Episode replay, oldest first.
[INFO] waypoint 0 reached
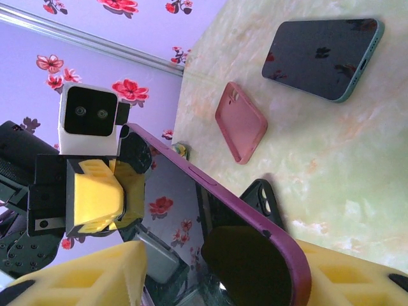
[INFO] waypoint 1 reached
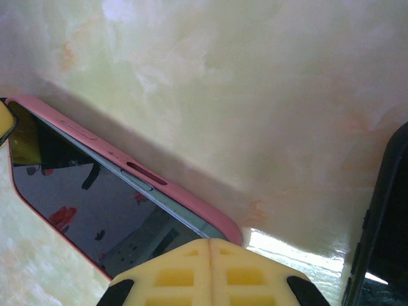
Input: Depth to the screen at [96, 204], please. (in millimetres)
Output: 131
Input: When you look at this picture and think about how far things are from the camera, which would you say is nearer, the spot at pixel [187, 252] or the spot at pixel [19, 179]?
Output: spot at pixel [187, 252]
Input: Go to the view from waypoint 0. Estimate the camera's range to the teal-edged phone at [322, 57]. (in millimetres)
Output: 242
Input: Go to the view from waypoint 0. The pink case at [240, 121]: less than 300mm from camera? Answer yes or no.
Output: No
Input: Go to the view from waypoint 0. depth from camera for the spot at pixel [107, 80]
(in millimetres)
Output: 796
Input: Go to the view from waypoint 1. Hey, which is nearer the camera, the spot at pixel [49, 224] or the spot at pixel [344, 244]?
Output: spot at pixel [344, 244]
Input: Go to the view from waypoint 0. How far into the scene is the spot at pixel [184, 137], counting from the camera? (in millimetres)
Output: 632
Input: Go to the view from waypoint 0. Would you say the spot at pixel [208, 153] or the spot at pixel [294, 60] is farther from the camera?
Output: spot at pixel [208, 153]
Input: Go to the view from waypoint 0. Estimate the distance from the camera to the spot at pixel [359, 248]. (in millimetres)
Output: 182
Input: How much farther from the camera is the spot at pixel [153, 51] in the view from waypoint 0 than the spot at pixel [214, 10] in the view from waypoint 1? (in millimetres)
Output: 714
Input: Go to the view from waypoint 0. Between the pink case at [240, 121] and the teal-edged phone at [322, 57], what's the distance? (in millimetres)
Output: 157
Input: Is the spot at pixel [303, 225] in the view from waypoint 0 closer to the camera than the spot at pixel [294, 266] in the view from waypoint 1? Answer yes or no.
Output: No
